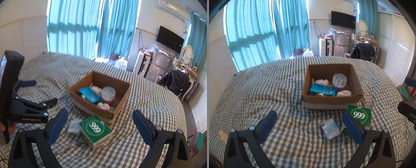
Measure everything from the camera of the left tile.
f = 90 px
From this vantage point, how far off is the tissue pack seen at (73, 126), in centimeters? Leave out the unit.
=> 29.9
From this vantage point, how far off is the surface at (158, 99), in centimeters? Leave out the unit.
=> 49.1
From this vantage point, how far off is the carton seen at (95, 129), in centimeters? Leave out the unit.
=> 24.5
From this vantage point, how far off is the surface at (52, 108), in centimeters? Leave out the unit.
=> 35.3
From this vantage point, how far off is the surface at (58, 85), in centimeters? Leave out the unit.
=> 45.9
